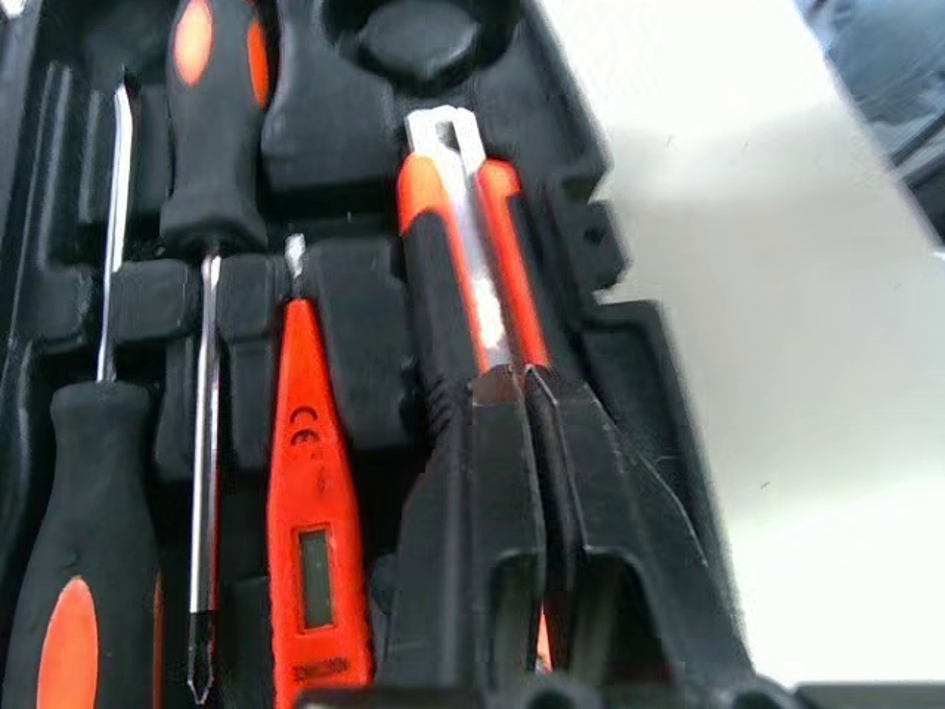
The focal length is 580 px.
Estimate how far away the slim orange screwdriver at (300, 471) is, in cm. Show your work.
True span ≈ 1.5 cm
Edge pixels: (272, 473), (349, 468)
Apparent span = √((349 - 272)² + (473 - 468)²) = 77 px
Depth = focal length × true span / apparent span = 580 × 1.5 / 77 = 11.3 cm
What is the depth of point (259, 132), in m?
0.154
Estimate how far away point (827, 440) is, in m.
0.147
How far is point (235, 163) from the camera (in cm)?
14.5
